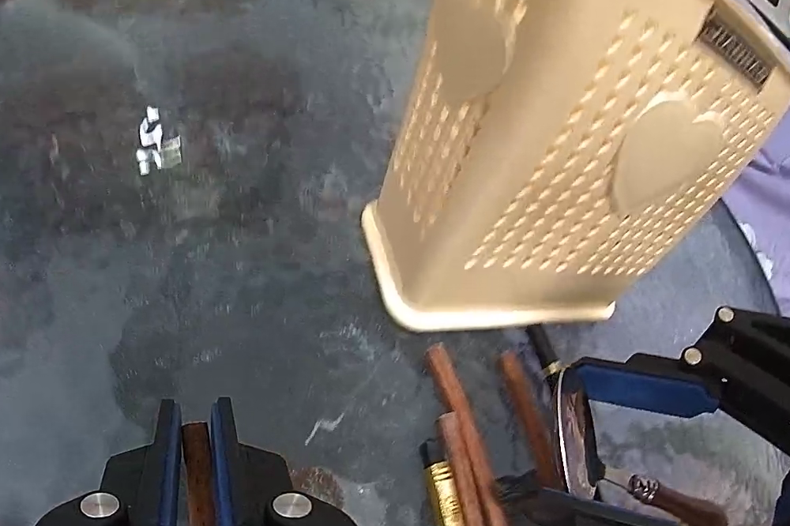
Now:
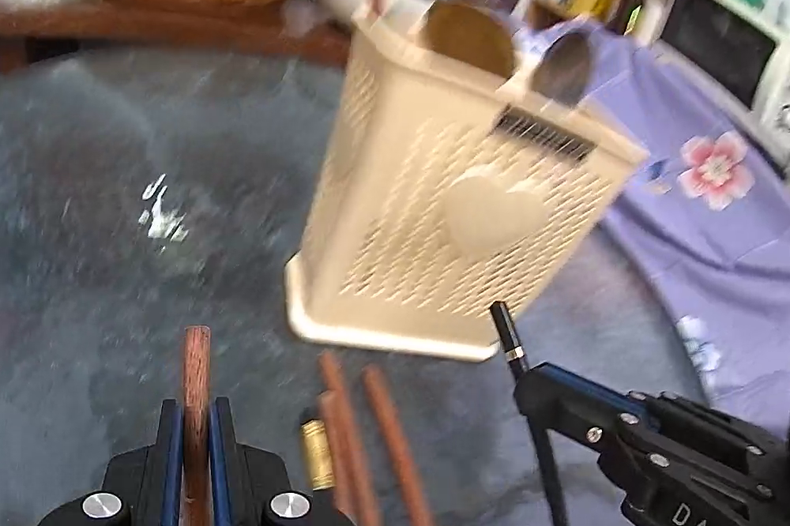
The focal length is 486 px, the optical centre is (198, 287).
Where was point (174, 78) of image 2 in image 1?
out of view
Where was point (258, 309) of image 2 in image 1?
[338, 291]
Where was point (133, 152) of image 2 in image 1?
[120, 80]
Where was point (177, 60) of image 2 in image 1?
out of view
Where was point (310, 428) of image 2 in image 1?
[439, 468]
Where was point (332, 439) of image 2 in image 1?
[467, 478]
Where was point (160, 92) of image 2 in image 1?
[143, 5]
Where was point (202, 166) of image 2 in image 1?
[216, 89]
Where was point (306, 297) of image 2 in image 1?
[406, 269]
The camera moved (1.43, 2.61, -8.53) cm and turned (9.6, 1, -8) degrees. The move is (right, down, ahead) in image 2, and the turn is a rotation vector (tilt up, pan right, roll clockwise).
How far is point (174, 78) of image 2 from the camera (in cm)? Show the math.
Match in image 1: out of view, so can't triangulate
Depth by eye ≈ 46.5 cm
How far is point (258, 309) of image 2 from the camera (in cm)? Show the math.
Match in image 1: (338, 291)
Lens distortion: small
Corrected for the turn = (338, 291) rotated by (-9.6, -1, 8) degrees = (324, 392)
Shift in y = 392 - 309 = 83 px
Pixels from centre = 392 - 287 = 105 px
Depth = (focal length * move down - pixels from centre * move ahead) / shift = (486 * 2.61 - 105 * (-8.53)) / 83 = (1268.46 - (-895.65)) / 83 = 2164.11 / 83 = 26.1 cm
